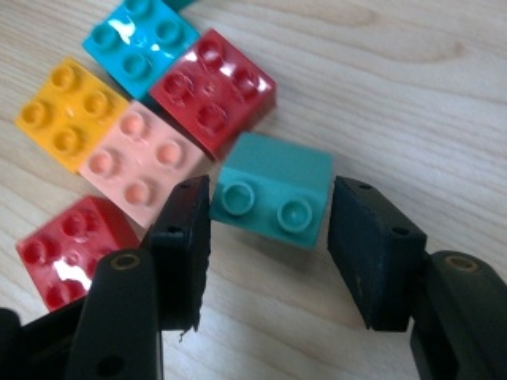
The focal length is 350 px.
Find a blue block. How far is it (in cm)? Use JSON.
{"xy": [271, 192], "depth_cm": 8.6}
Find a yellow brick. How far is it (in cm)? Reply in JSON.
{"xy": [65, 119], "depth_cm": 12.0}
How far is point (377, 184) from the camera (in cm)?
12.4
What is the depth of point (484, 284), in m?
0.062
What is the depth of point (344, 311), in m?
0.119
